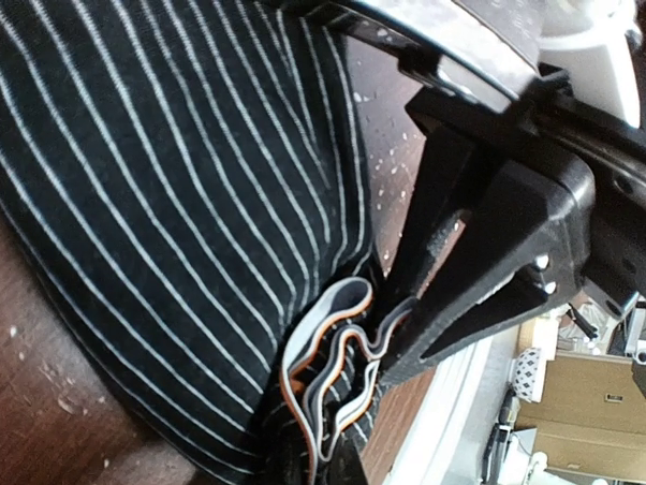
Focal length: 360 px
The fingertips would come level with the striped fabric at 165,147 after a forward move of 0.8 cm.
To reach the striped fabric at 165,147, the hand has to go left.
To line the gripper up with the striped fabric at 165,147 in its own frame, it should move 3.1 cm left and 8.1 cm up.
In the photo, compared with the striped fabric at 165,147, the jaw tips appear lower.
